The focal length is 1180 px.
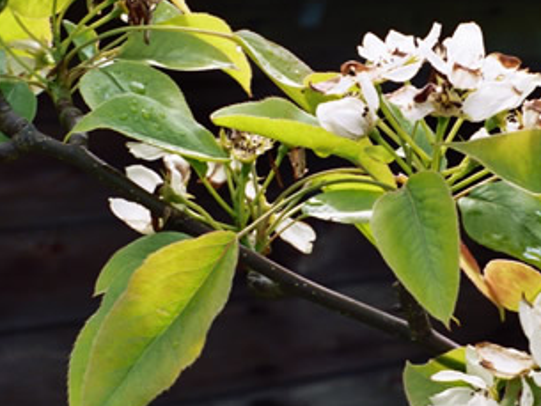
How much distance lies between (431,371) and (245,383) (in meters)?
1.59

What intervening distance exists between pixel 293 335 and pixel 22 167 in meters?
0.58

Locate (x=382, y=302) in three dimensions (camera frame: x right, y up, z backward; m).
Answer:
(0.21, -0.19, -2.26)

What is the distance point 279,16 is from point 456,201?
1453 millimetres

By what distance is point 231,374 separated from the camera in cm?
212

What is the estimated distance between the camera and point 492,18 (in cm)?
213

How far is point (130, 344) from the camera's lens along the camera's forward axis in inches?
17.6

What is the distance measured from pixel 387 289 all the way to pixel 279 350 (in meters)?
0.25

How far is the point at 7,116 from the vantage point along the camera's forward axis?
21.8 inches

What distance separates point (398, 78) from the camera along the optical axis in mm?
496

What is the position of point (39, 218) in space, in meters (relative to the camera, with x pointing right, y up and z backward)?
(-0.37, -0.03, -1.97)

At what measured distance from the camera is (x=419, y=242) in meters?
0.45

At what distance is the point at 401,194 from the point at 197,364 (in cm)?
165

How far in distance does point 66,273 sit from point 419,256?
1.60 meters

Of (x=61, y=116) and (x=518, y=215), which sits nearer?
(x=518, y=215)

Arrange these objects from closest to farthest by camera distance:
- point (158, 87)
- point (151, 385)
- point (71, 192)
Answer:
point (151, 385) → point (158, 87) → point (71, 192)

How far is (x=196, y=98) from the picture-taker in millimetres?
1999

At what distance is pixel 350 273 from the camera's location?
86.9 inches

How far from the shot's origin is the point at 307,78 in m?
0.54

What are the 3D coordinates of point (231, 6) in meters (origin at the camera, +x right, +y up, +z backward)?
(-0.06, 0.31, -1.87)

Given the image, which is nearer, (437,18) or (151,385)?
(151,385)

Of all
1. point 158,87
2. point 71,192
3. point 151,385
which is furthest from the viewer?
point 71,192

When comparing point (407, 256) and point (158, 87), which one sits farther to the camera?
point (158, 87)
